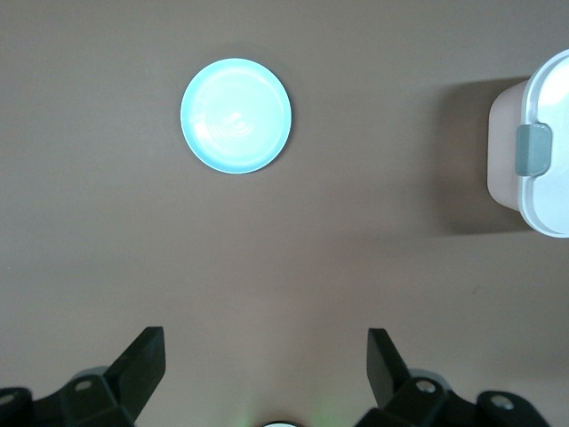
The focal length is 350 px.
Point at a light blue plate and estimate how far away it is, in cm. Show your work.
Position in the image: (236, 116)
Opposite edges: (236, 58), (236, 173)
Apparent span = 173 - 58 = 115 px
True span: about 18.7 cm
Distance from the camera = focal length * true span / apparent span = 350 * 18.7 / 115 = 56.9 cm
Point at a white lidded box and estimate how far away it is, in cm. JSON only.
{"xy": [544, 151], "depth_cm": 42.7}
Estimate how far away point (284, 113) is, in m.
0.57
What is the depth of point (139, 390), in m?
0.13
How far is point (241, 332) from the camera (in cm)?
66.4
